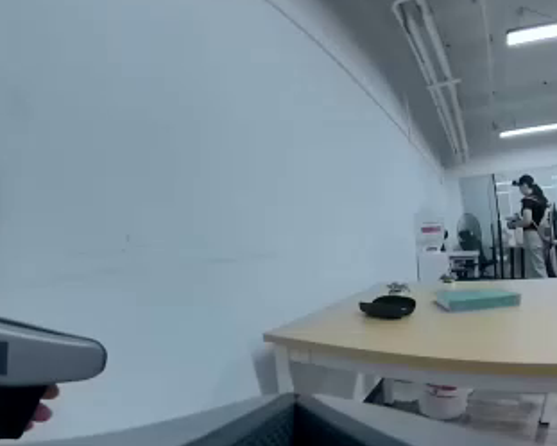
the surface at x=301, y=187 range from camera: 113.4 centimeters
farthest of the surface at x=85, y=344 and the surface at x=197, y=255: The surface at x=197, y=255
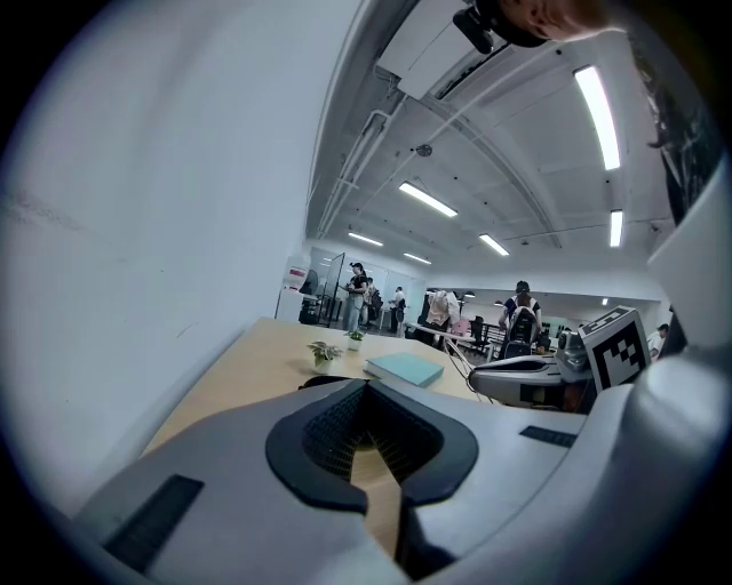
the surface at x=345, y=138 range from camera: 227.7 centimeters
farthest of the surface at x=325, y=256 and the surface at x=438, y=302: The surface at x=325, y=256
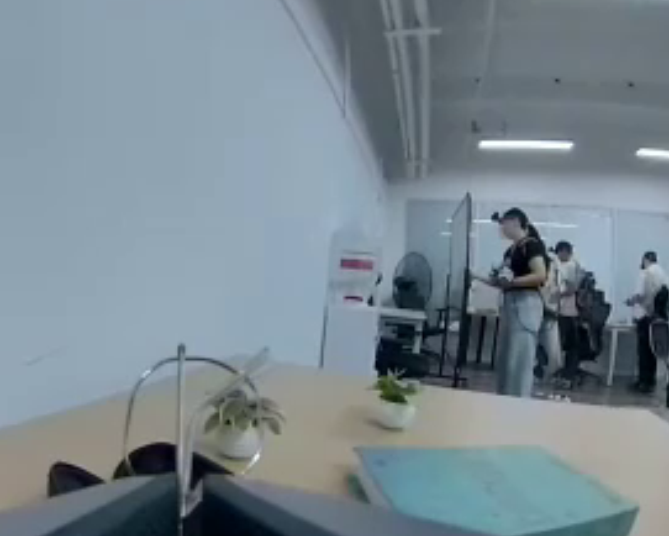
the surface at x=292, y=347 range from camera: 168.7 centimeters
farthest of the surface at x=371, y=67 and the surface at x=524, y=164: The surface at x=524, y=164
